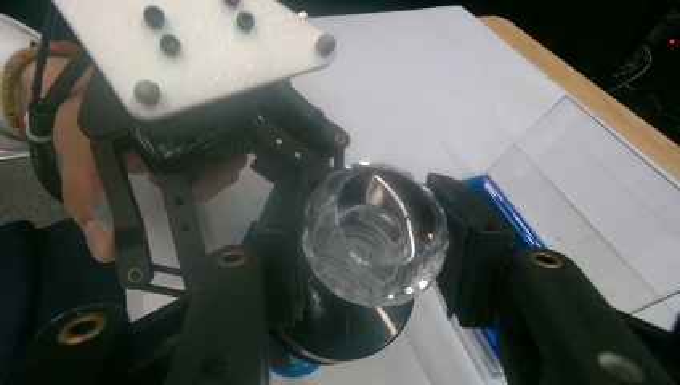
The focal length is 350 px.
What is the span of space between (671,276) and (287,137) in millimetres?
323

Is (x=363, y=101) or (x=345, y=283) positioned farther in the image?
(x=363, y=101)

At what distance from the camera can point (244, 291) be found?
61 mm

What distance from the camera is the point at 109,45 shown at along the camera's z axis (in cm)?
8.4

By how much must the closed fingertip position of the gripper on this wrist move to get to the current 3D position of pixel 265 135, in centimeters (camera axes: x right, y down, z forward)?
(-4.0, -3.1, 3.7)

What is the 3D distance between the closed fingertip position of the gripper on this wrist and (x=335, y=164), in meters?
0.06

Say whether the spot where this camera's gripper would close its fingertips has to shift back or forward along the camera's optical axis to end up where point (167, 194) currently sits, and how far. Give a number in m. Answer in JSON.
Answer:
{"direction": "forward", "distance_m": 0.018}

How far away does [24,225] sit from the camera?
27.6 centimetres

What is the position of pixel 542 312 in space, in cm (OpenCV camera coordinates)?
(3.3, 2.0, 5.6)

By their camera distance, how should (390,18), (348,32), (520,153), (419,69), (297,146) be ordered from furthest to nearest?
(390,18) > (348,32) > (419,69) > (520,153) > (297,146)

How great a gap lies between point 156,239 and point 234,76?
0.616ft

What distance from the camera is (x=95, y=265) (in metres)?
0.27

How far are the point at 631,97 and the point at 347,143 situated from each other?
2040mm

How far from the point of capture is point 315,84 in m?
0.37

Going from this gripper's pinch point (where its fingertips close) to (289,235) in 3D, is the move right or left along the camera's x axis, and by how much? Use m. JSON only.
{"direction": "left", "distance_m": 0.020}

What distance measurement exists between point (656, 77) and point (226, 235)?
6.861 ft

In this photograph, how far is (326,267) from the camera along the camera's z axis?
7.5cm

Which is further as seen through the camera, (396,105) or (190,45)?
(396,105)

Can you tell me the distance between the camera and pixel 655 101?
1615 mm

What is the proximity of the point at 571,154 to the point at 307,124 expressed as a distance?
0.22m

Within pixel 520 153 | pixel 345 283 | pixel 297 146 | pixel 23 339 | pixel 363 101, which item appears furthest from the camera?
pixel 363 101

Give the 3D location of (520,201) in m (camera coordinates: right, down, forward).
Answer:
(0.159, 0.008, 0.306)

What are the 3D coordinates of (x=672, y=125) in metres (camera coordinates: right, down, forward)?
(1.493, -0.297, 1.552)

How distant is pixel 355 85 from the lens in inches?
15.01

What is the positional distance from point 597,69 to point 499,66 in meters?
1.46

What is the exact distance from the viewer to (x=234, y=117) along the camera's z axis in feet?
0.46

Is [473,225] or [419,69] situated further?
[419,69]
